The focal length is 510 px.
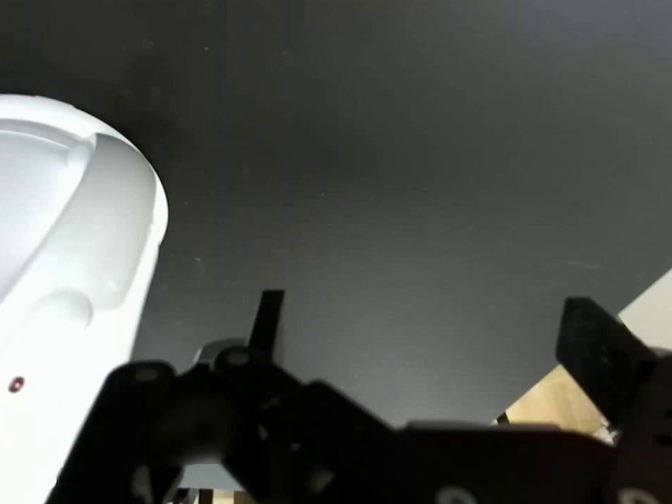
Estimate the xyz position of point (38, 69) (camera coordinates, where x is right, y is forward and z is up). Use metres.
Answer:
(-0.149, 0.256, 0.092)

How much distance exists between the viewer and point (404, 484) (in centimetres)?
7.2

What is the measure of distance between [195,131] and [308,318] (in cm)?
18.2

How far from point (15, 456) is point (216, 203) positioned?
0.185m

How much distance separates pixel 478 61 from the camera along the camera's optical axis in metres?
0.284

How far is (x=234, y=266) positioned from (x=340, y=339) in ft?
0.402

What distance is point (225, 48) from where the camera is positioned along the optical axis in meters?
0.261

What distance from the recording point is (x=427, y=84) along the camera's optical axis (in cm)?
28.9

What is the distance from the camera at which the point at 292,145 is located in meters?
0.304

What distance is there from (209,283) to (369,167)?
14.6 centimetres

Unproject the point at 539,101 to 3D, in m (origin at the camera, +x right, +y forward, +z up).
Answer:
(0.120, 0.305, 0.089)

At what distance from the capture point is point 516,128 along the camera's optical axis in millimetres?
316

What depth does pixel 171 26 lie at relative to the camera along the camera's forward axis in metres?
0.251

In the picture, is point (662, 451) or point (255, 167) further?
point (255, 167)

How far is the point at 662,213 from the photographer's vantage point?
0.381 meters

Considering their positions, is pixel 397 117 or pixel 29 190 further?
pixel 397 117

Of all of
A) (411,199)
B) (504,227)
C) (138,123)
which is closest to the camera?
(138,123)

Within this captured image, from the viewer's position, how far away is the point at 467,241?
1.238 feet

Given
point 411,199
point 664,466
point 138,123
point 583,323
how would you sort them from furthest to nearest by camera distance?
point 411,199 → point 138,123 → point 583,323 → point 664,466

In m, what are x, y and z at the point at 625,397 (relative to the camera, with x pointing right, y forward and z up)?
(0.072, 0.128, -0.036)

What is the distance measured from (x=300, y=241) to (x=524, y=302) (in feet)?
0.669

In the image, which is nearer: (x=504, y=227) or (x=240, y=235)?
(x=240, y=235)

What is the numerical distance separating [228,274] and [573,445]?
302 millimetres
